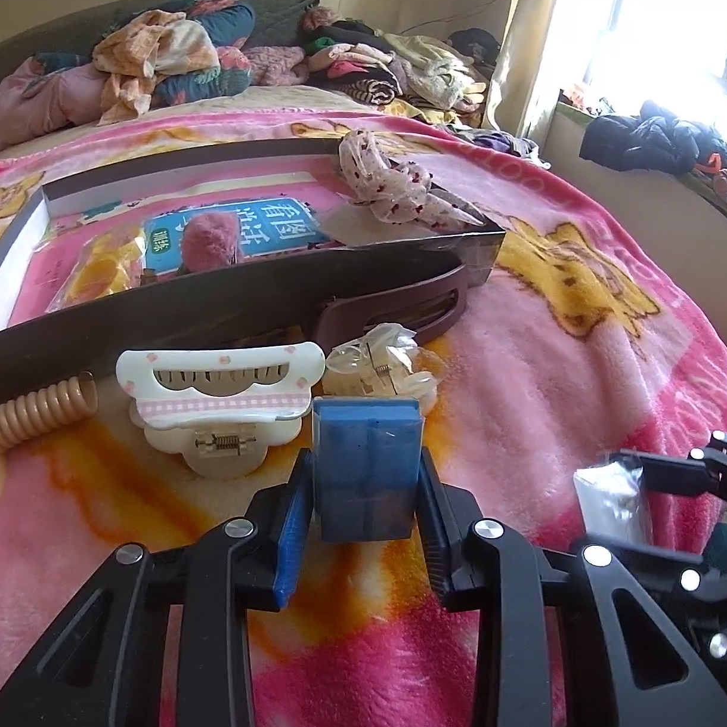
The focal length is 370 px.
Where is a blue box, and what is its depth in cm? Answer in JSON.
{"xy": [367, 442], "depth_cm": 9.7}
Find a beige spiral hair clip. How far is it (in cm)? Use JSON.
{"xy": [79, 402], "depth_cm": 10.9}
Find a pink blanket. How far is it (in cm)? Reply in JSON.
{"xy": [578, 353], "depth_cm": 19.3}
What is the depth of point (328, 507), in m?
0.101
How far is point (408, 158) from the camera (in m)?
0.424
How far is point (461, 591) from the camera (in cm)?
6.3
